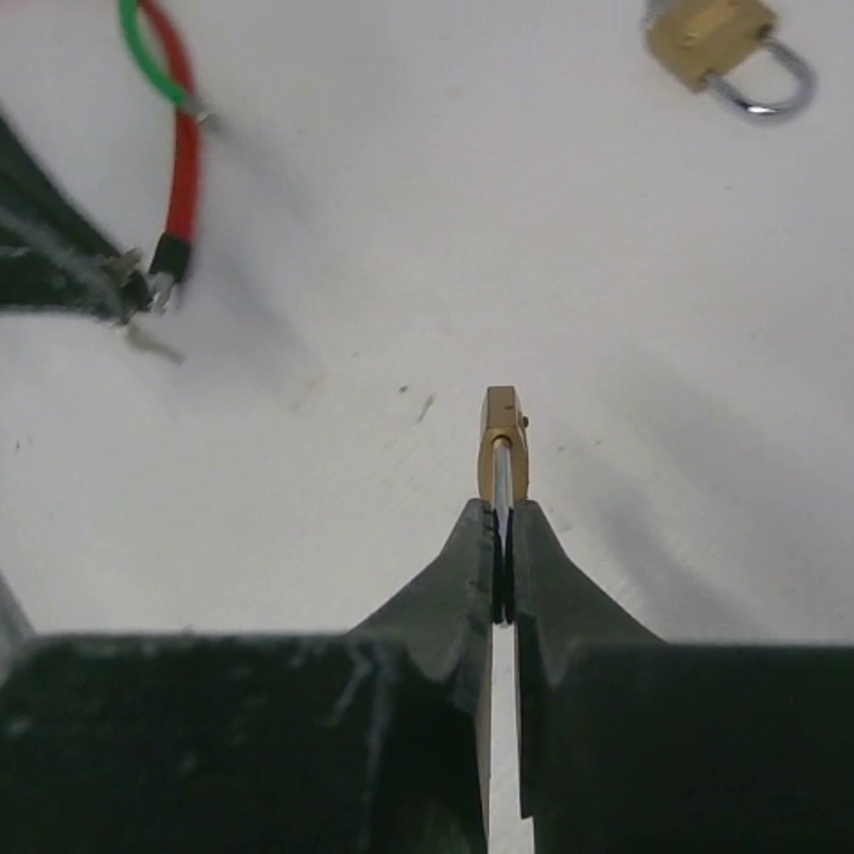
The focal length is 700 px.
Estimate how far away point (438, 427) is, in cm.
32.9
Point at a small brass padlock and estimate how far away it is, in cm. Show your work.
Location: (701, 36)
Opposite edges: (659, 58), (799, 58)
Size in pixels = 799 - 659 = 140 px
Real size ≈ 6.5 cm
Depth = focal length × real size / size in pixels = 700 × 6.5 / 140 = 32.5 cm
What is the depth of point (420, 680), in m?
0.042
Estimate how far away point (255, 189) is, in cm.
40.7
